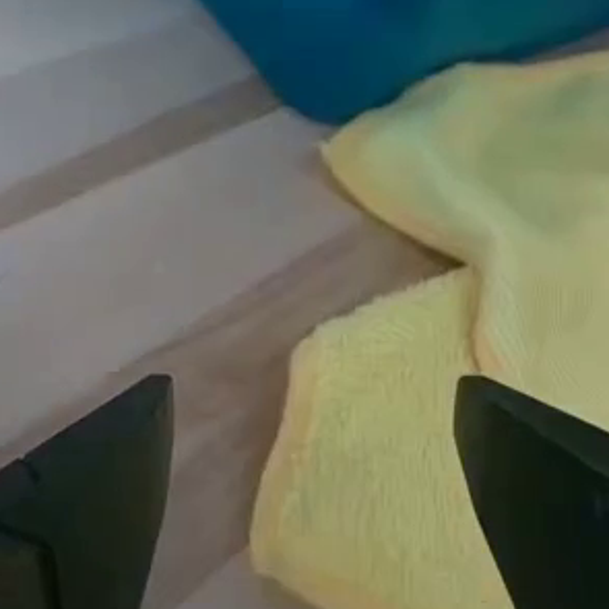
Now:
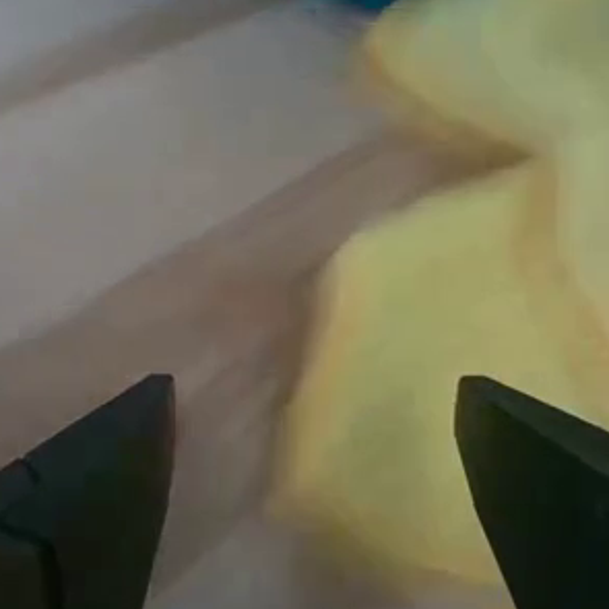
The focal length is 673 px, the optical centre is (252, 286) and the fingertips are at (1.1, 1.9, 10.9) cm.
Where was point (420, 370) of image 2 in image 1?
[373, 445]
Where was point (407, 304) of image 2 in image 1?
[362, 390]
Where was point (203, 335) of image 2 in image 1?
[188, 415]
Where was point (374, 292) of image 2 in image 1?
[337, 372]
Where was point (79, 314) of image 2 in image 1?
[89, 396]
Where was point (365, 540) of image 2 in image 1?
[322, 590]
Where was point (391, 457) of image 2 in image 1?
[347, 520]
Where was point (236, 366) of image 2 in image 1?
[216, 442]
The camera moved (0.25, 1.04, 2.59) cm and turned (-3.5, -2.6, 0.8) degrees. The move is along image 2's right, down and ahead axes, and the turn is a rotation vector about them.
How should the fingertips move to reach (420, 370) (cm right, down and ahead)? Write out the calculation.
In image 1: (373, 445)
Lens distortion: small
With the camera's turn undone = (373, 445) rotated by (3.5, 2.6, -0.8) degrees = (405, 402)
Parallax in y = 402 - 370 = 32 px
Pixels from centre = 402 - 286 = 116 px
Depth = (focal length * move down - pixels from centre * move ahead) / parallax = (673 * 1.04 - 116 * 2.59) / 32 = (699.92 - 300.44) / 32 = 399.48 / 32 = 12.5 cm
Right of the camera = (x - centre x) * depth / focal length = (420 - 252) * 12.5 / 673 = 3.1 cm
Down from the camera = (y - centre y) * depth / focal length = (370 - 286) * 12.5 / 673 = 1.6 cm
From the fingertips = (right, down, depth) - fingertips = (3.1, 1.6, 12.5) - (1.1, 1.9, 10.9) = (2.0, -0.3, 1.6) cm
Between the fingers? no
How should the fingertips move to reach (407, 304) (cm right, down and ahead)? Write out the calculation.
In image 1: (362, 390)
Lens distortion: small
With the camera's turn undone = (362, 390) rotated by (3.5, 2.6, -0.8) degrees = (394, 347)
Parallax in y = 347 - 304 = 43 px
Pixels from centre = 347 - 286 = 61 px
Depth = (focal length * move down - pixels from centre * move ahead) / parallax = (673 * 1.04 - 61 * 2.59) / 43 = (699.92 - 157.99) / 43 = 541.93 / 43 = 12.6 cm
Right of the camera = (x - centre x) * depth / focal length = (407 - 252) * 12.6 / 673 = 2.9 cm
Down from the camera = (y - centre y) * depth / focal length = (304 - 286) * 12.6 / 673 = 0.3 cm
From the fingertips = (right, down, depth) - fingertips = (2.9, 0.3, 12.6) - (1.1, 1.9, 10.9) = (1.8, -1.6, 1.7) cm
Between the fingers? no
